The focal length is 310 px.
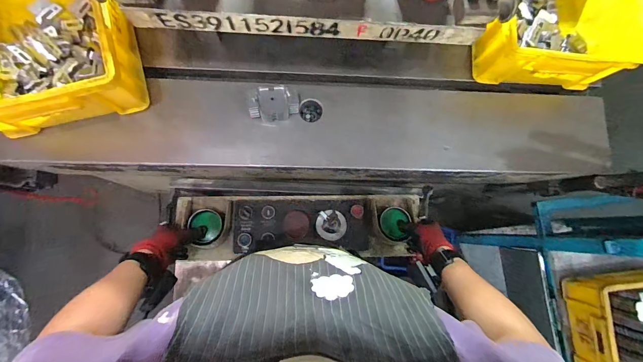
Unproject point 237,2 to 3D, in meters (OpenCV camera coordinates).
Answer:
(-0.131, -0.278, 0.481)

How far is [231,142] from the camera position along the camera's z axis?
23.39 inches

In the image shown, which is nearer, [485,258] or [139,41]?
[139,41]

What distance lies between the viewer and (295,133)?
0.61 m

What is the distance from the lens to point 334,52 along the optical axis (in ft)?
2.12

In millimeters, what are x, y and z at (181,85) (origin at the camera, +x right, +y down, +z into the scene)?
(-265, -180, 585)

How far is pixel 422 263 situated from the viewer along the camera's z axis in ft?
1.97

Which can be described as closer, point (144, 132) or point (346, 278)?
point (346, 278)

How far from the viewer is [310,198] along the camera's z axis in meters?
0.71

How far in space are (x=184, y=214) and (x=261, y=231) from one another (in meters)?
0.17

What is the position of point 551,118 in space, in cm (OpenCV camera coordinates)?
(48.7, -13.1, 65.3)

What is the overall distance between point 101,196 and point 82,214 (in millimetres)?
132

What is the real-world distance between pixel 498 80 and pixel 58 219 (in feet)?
6.95

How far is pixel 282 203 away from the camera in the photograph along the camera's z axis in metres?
0.70

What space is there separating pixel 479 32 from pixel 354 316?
0.51 metres

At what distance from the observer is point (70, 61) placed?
21.75 inches

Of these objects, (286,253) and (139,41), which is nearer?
(286,253)

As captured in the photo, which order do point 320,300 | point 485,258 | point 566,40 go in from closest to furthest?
point 320,300
point 566,40
point 485,258

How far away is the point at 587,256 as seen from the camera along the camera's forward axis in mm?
921

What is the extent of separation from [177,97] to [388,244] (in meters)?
0.54

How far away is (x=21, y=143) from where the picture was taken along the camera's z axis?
58.0cm

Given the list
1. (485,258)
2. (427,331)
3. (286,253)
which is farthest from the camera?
(485,258)

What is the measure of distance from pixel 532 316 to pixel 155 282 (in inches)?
40.34
